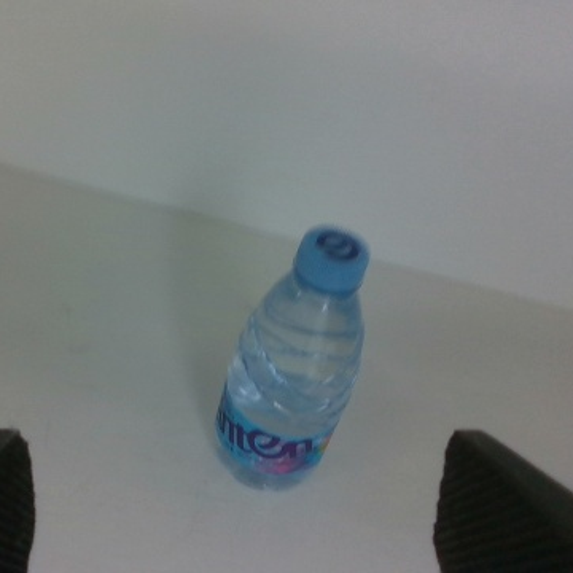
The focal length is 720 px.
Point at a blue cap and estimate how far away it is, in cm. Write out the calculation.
Location: (331, 261)
Endpoints: (300, 248), (363, 271)
Size in pixels = √((363 - 300)² + (271 - 248)²) = 67 px
Physical size ≈ 2.8 cm
Distance = focal length × physical size / size in pixels = 720 × 2.8 / 67 = 30.1 cm
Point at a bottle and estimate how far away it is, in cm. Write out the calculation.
Location: (292, 373)
Endpoints: (240, 336), (355, 379)
Size in pixels = √((355 - 240)² + (379 - 336)²) = 123 px
Physical size ≈ 5.9 cm
Distance = focal length × physical size / size in pixels = 720 × 5.9 / 123 = 34.5 cm
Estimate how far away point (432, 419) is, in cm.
46.5
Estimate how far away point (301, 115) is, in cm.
50.7
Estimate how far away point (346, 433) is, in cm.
44.7
